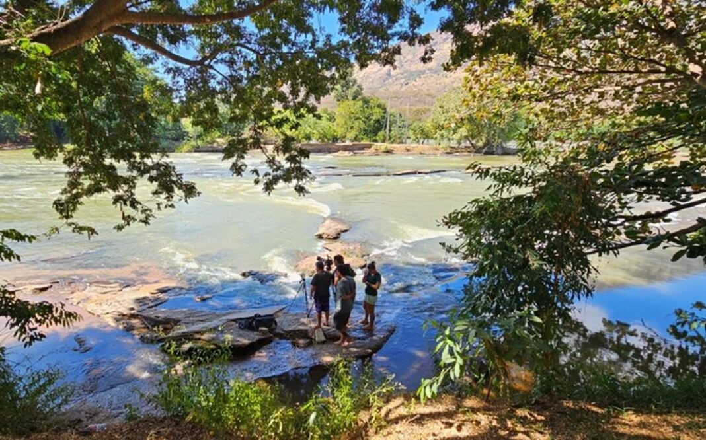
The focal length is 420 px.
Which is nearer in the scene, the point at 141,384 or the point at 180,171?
the point at 141,384

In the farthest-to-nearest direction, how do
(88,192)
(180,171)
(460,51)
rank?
(180,171)
(88,192)
(460,51)

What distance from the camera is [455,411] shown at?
4469 millimetres

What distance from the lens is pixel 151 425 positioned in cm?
443

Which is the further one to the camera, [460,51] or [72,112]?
[72,112]

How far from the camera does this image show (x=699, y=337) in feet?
23.2

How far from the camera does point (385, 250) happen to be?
14.3 m

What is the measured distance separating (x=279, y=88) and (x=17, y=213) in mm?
17518

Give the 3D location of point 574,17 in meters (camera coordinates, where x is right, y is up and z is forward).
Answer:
(3.01, 2.76, 5.72)

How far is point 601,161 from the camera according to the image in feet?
12.4

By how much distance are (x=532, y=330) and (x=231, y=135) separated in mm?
8040

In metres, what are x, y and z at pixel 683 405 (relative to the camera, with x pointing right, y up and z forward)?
(3.45, -1.94, 4.39)

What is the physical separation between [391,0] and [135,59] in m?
8.25

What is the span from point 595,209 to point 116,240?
16348 millimetres

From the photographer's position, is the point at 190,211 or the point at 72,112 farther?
the point at 190,211

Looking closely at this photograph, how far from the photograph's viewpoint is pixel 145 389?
614cm

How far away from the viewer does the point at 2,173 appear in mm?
31766

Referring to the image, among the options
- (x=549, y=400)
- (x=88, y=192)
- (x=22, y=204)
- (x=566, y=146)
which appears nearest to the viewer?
(x=549, y=400)

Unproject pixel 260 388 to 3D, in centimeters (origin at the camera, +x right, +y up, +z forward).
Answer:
(-114, -206, 516)

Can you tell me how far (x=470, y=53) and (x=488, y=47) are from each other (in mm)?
268

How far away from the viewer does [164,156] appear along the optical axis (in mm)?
9242

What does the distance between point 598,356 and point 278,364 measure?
5.27 m

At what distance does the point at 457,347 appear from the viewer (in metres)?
2.64
